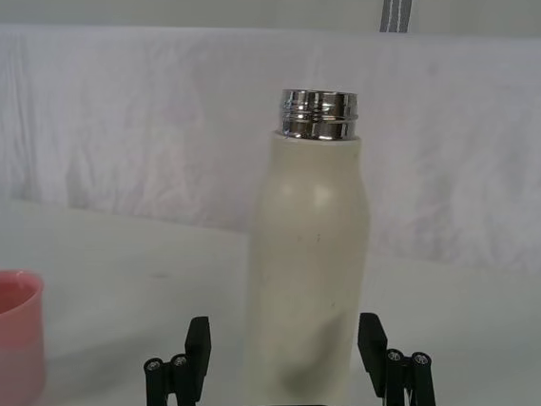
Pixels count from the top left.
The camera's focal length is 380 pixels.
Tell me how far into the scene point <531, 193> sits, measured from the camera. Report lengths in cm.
52.9 cm.

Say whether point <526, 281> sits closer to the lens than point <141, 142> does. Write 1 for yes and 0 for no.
1

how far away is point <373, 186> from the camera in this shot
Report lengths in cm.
58.0 cm.

